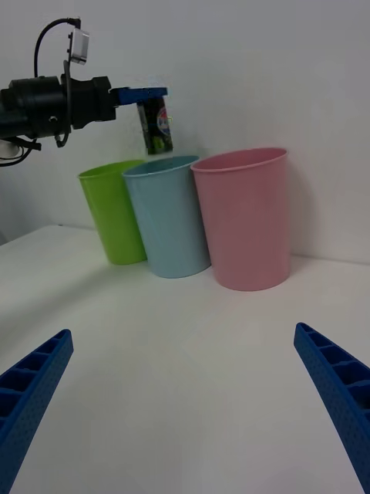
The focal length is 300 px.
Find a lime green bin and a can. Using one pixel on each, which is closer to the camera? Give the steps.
Lime green bin: at (116, 211), depth ≈ 63.2 cm
Can: at (155, 128), depth ≈ 51.1 cm
Comparison: 51.1 < 63.2
Closer to the camera: can
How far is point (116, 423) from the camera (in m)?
0.336
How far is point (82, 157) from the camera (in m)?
0.842
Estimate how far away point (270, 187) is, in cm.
42.7
